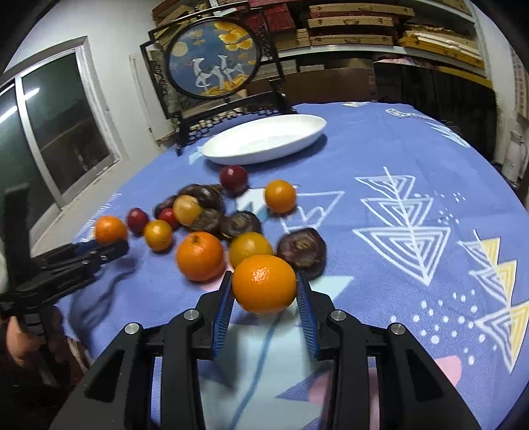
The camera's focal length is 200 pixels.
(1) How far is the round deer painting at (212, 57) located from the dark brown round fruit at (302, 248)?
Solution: 25.4 in.
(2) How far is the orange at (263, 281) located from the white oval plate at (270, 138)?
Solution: 15.7 in.
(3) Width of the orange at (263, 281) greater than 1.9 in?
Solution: No.
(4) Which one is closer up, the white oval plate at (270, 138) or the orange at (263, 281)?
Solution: The orange.
